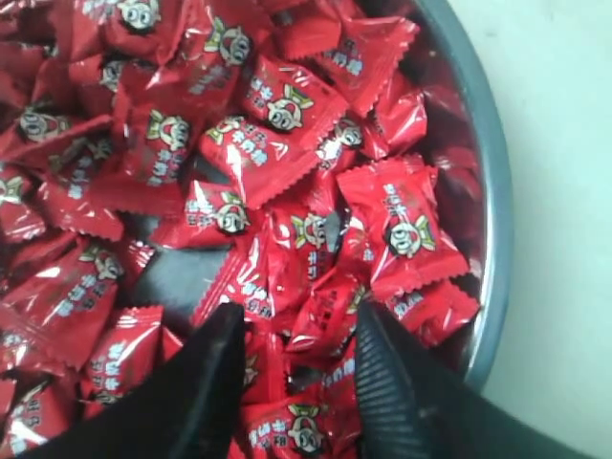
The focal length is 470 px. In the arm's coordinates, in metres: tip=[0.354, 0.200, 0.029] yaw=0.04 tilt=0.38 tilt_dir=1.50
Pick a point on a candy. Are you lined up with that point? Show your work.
Candy: pixel (325, 320)
Spot straight below the gripper: (297, 314)
Offset right in the picture ≈ 0.009 m
Offset up in the picture ≈ -0.001 m
Picture right, in the arm's axes = (cos(yaw), sin(yaw)) = (cos(0.04), sin(0.04)) = (0.999, 0.040)
Picture up, in the arm's axes = (-sin(yaw), cos(yaw)) = (-0.040, 0.999)
Move = offset right · picture right + offset up · picture up = 0.009 · (0.999, 0.040) + (-0.001) · (-0.040, 0.999) = (0.009, -0.001) m
Target = tip + move = (0.354, 0.200) + (0.009, -0.001) = (0.363, 0.199) m
Distance to move = √(0.009² + (-0.001)²) = 0.009 m
Lined up (within 0.02 m)? 0.009 < 0.02, so yes
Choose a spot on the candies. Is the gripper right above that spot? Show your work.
Candies: pixel (278, 115)
Spot straight below the gripper: (297, 314)
Offset right in the picture ≈ -0.008 m
Offset up in the picture ≈ 0.062 m
Picture right, in the arm's axes = (cos(yaw), sin(yaw)) = (cos(0.04), sin(0.04)) = (0.999, 0.040)
Picture up, in the arm's axes = (-sin(yaw), cos(yaw)) = (-0.040, 0.999)
Move = offset right · picture right + offset up · picture up = -0.008 · (0.999, 0.040) + 0.062 · (-0.040, 0.999) = (-0.010, 0.062) m
Target = tip + move = (0.354, 0.200) + (-0.010, 0.062) = (0.344, 0.262) m
Distance to move = √((-0.010)² + 0.062²) = 0.063 m
Lined up (within 0.02 m)? 0.063 ≥ 0.02, so no
